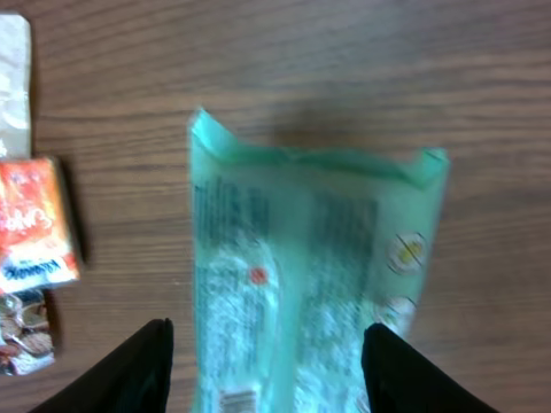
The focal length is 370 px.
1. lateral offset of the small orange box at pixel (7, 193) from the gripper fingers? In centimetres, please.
15.0 to the left
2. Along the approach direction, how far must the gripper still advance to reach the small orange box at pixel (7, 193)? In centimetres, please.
12.0
